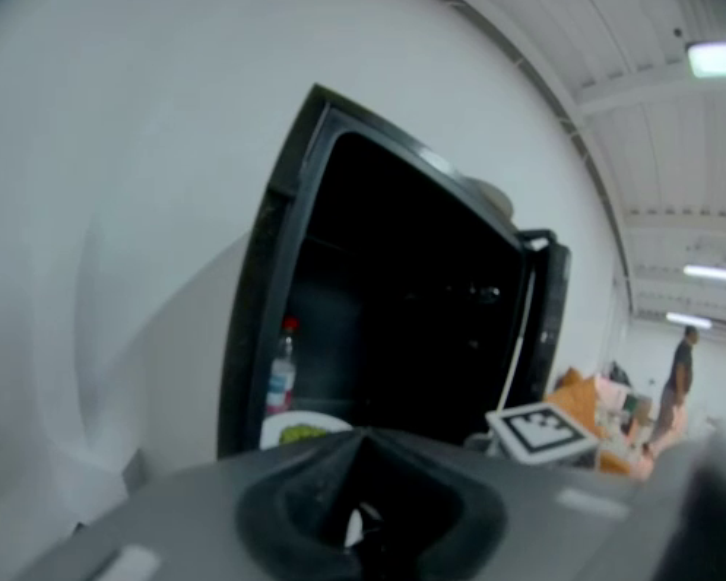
The spot at (250, 383) or the door @ (545, 318), farther from camera?
Answer: door @ (545, 318)
The spot at (433, 124) or the spot at (533, 190), farther from camera?
Answer: spot at (533, 190)
The spot at (289, 203) or the spot at (536, 208), farther from camera?
Answer: spot at (536, 208)
How far from the camera would you say the spot at (170, 318) is in centimeters? Digits only.
Answer: 38.7
Give the depth of the spot at (339, 391) relative to the camera. (in centimeters) Digits only.
Answer: 49.7
Distance between the door @ (545, 318) and the spot at (339, 391) please
(in centimeters) Digits only.
Answer: 45.1
How far would I have to move to get from the spot at (170, 318) to the spot at (250, 383) in a straight line in centimeters? Digits only.
Answer: 42.4
